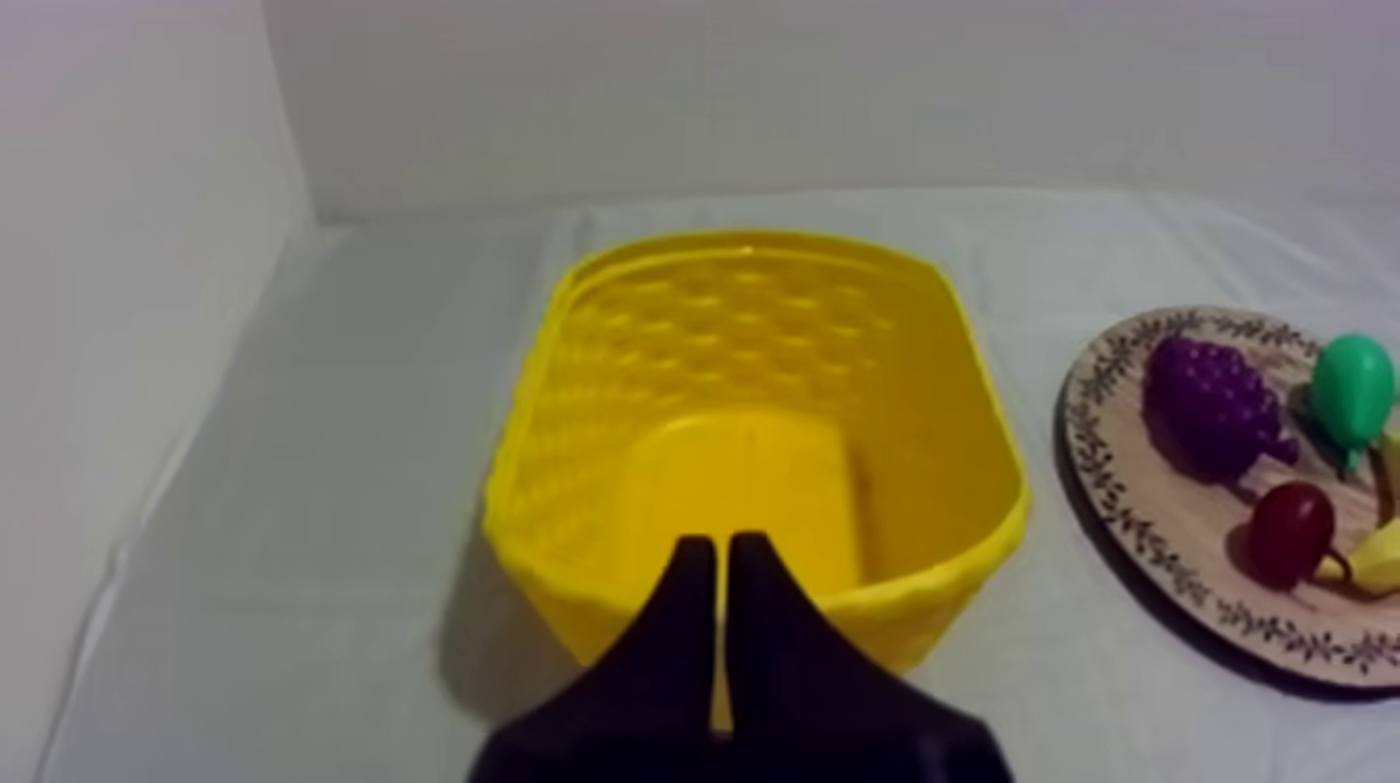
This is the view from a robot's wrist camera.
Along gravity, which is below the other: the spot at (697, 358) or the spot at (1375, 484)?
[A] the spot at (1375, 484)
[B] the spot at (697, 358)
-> A
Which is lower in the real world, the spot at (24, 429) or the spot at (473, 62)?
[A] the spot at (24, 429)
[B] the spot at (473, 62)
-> A
